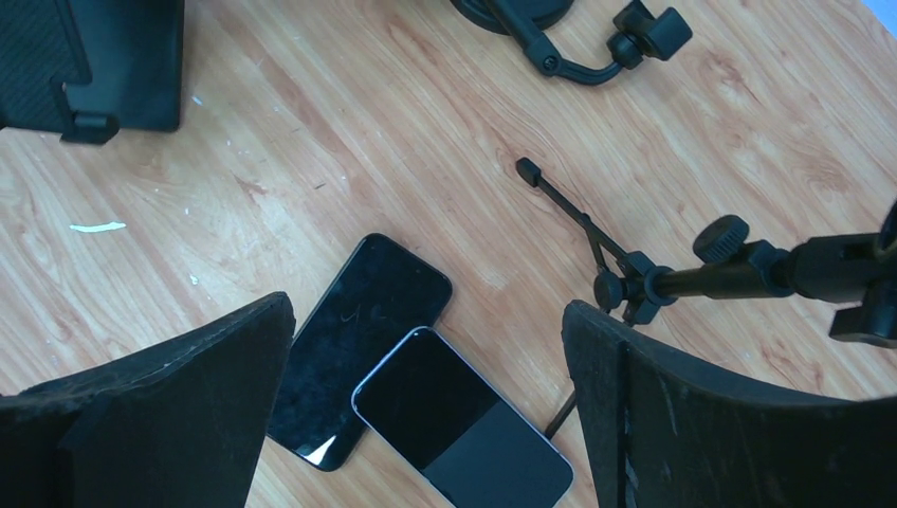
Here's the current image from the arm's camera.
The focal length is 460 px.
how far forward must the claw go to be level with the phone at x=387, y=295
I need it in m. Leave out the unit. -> 0.088
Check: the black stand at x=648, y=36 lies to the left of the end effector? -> no
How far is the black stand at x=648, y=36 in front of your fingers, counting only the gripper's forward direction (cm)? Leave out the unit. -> 21.3
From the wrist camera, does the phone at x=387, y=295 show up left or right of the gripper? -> left
